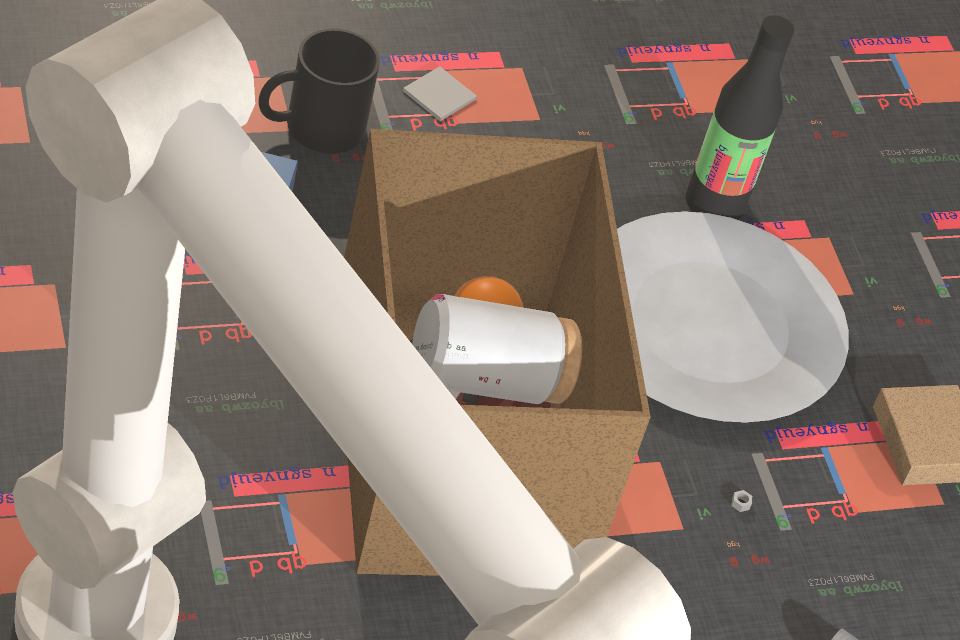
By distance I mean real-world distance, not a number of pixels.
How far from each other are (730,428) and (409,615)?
37.3 centimetres

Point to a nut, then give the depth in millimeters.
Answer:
(744,497), 2202 millimeters

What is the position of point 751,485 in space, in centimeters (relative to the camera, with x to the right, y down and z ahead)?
(24.0, 14.6, 221.8)

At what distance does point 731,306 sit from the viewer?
235.1cm

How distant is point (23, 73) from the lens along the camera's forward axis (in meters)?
2.392

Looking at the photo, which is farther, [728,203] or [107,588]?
[728,203]

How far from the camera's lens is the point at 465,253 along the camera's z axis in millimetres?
2234

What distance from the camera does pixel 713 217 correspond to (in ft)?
7.904

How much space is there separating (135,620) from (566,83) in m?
0.809

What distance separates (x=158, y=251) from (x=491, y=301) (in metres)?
0.499

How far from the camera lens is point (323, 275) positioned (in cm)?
153.5

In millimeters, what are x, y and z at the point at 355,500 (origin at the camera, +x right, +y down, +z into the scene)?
(-104, 151, 2104)

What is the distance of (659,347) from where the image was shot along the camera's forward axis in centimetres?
230.1

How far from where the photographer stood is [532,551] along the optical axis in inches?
59.49

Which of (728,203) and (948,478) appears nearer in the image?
(948,478)

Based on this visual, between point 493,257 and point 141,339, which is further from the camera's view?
point 493,257

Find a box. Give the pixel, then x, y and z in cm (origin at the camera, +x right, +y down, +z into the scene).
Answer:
[922, 432], at (39.7, 10.1, 225.7)

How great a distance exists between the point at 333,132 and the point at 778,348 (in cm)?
46.4

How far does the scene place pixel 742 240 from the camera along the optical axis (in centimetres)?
240.0
